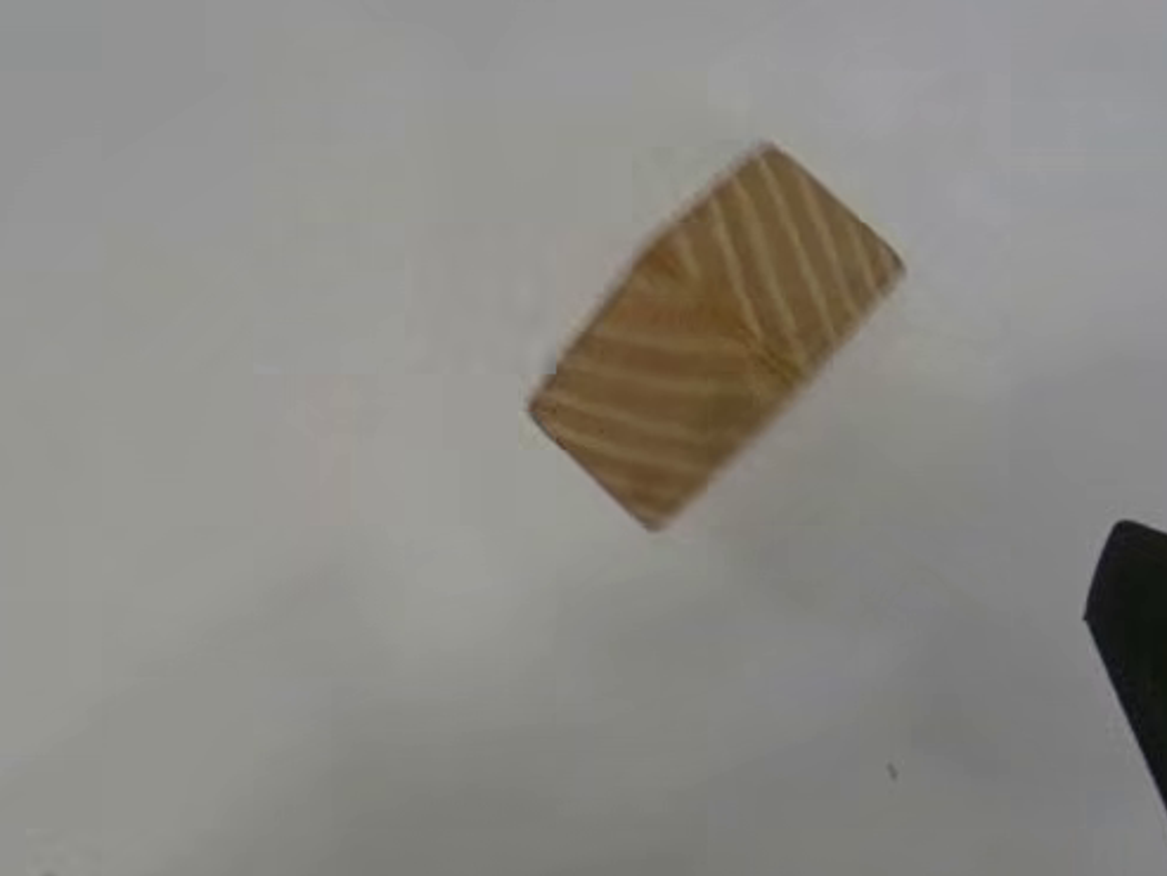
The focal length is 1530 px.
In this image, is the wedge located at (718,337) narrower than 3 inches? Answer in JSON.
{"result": true}
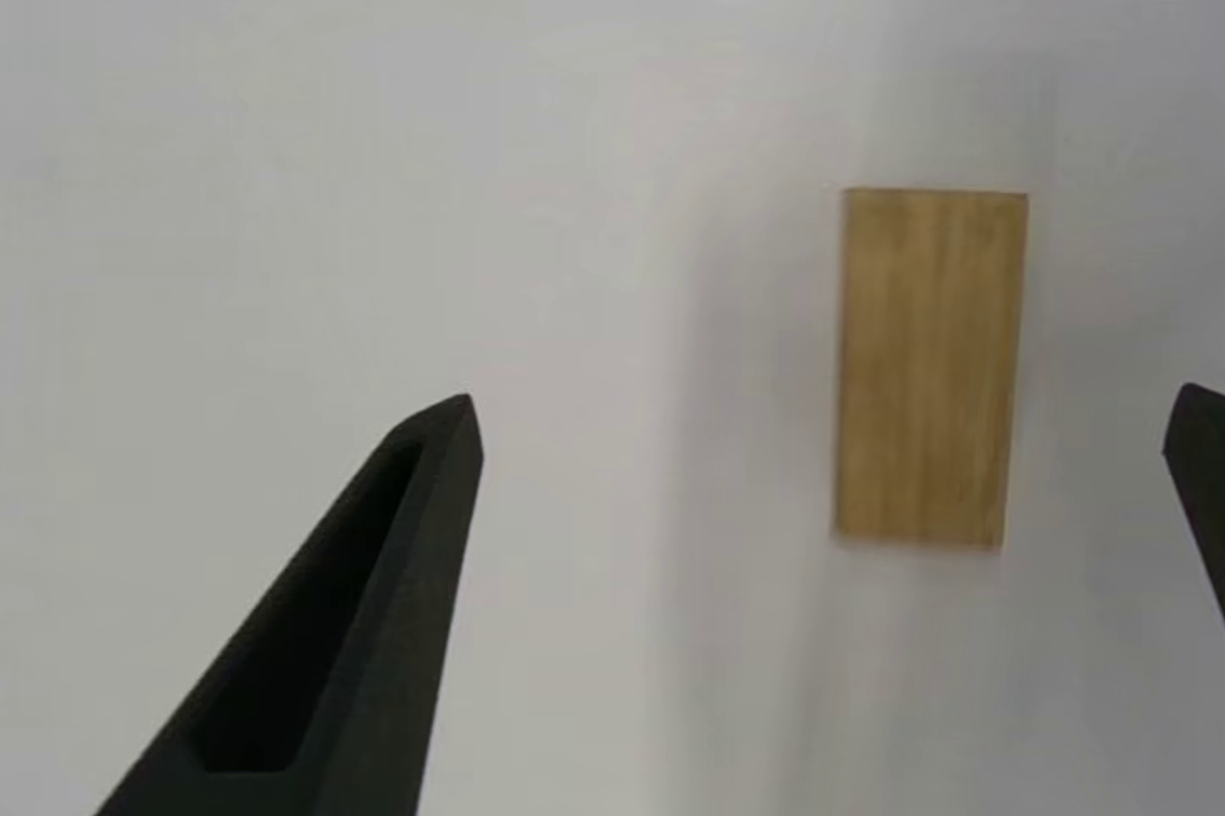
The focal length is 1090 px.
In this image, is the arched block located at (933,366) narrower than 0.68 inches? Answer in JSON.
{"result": false}
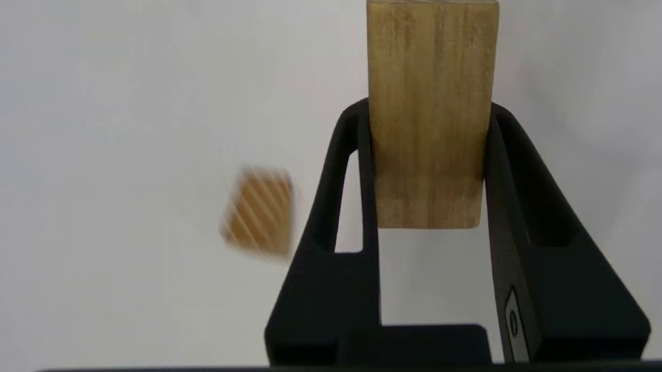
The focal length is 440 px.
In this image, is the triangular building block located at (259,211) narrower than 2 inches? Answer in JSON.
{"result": true}
